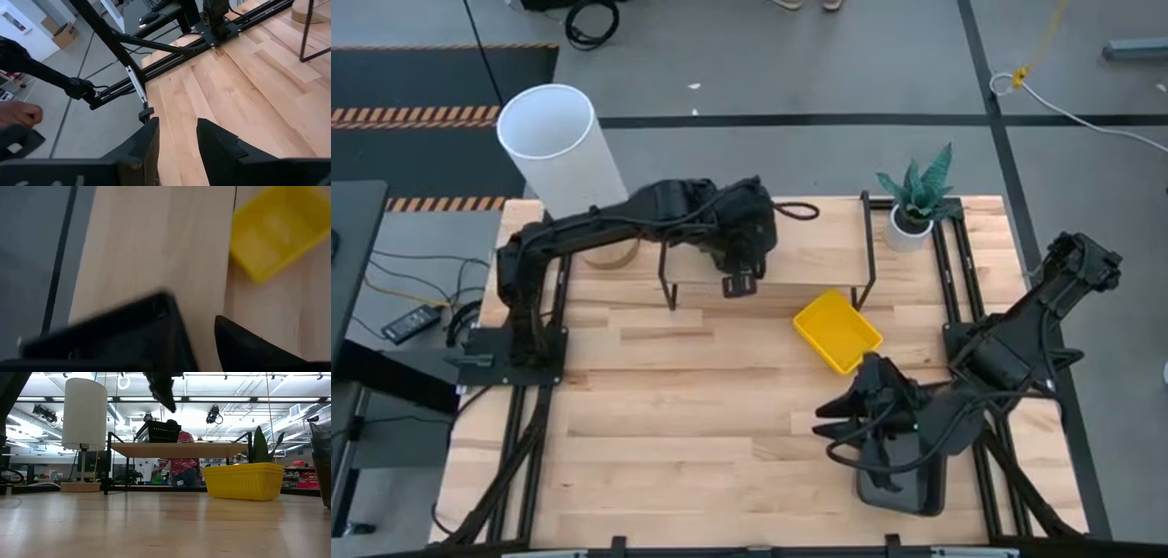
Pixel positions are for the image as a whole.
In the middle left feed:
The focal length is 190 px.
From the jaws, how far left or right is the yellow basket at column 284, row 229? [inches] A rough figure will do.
Right 6in

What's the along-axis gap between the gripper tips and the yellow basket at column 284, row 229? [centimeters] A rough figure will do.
~21cm

